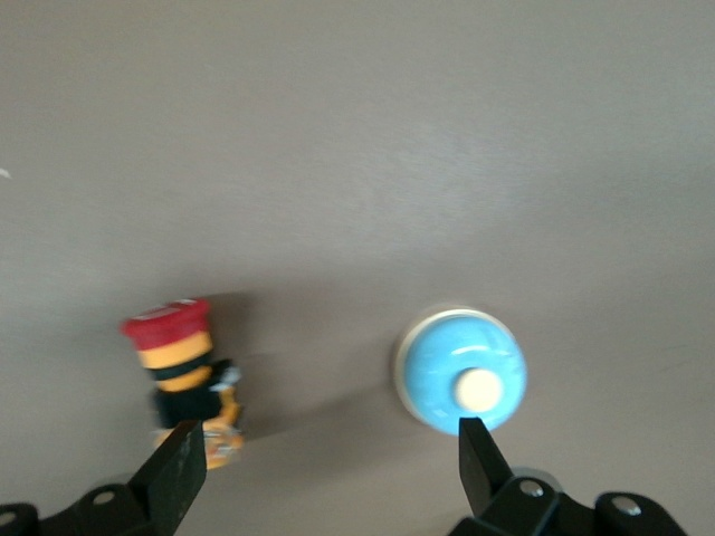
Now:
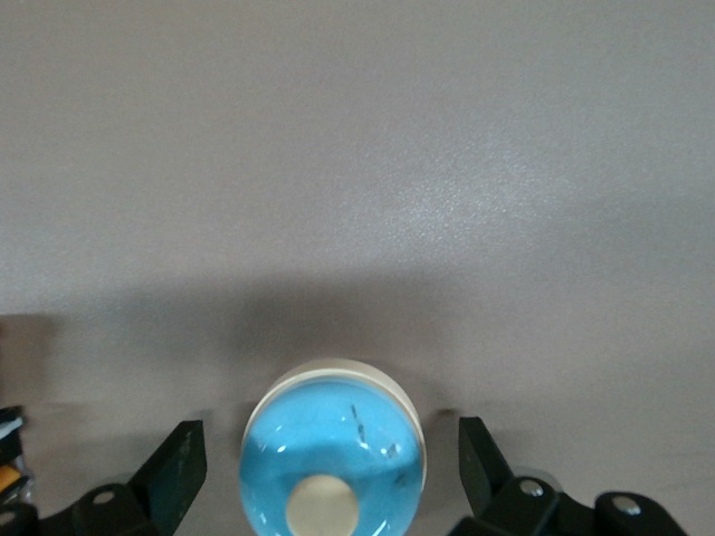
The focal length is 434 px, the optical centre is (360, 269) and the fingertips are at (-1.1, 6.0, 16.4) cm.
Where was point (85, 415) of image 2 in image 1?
[277, 361]
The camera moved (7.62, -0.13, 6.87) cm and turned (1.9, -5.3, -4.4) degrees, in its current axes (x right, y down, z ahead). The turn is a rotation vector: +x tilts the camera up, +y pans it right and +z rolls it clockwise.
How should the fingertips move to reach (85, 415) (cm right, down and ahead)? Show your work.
Match in image 1: (277, 361)
Lens distortion: small
With the camera's turn undone = (277, 361) rotated by (-1.9, 5.3, 4.4) degrees = (310, 370)
Parallax in x = 310 - 85 = 225 px
Pixels from centre = 310 - 360 = -50 px
Depth = (focal length * move right - pixels from centre * move ahead) / parallax = (434 * 7.62 - (-50) * 6.87) / 225 = (3307.08 - (-343.5)) / 225 = 3650.58 / 225 = 16.2 cm
Right of the camera = (x - centre x) * depth / focal length = (85 - 360) * 16.2 / 434 = -10.3 cm
Down from the camera = (y - centre y) * depth / focal length = (415 - 269) * 16.2 / 434 = 5.4 cm
Offset = (right, down, depth) - fingertips = (-10.3, 5.4, 16.2) - (-1.1, 6.0, 16.4) = (-9.2, -0.6, -0.2) cm
Between the fingers? no
